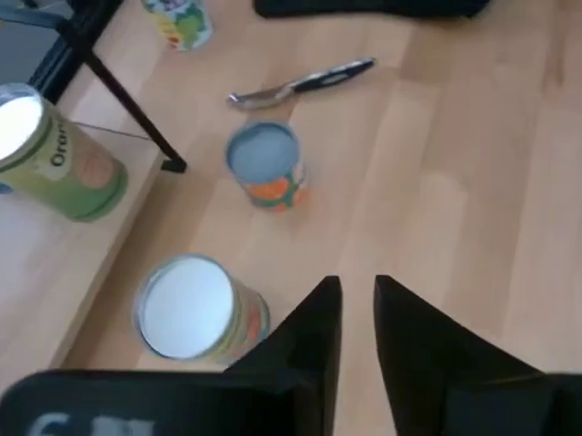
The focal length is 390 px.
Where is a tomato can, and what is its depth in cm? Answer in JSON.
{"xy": [186, 308], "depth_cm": 24.7}
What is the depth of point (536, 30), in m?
0.412
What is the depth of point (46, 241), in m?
0.339
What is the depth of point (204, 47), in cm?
46.5
